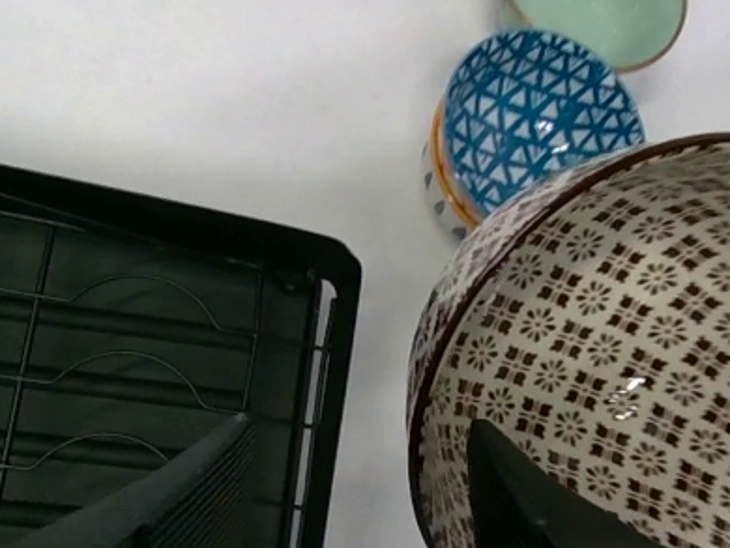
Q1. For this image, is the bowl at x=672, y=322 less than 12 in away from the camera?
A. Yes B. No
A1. A. Yes

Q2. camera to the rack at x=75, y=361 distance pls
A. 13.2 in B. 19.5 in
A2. A. 13.2 in

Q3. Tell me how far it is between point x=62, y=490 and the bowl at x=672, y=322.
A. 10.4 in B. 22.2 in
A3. A. 10.4 in

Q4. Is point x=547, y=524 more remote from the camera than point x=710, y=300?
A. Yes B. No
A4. B. No

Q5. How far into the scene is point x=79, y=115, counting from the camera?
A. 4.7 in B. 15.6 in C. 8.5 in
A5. B. 15.6 in

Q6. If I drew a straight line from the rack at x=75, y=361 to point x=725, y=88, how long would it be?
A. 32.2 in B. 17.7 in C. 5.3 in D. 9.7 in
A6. B. 17.7 in

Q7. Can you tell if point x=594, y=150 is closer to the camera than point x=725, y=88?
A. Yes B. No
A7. A. Yes

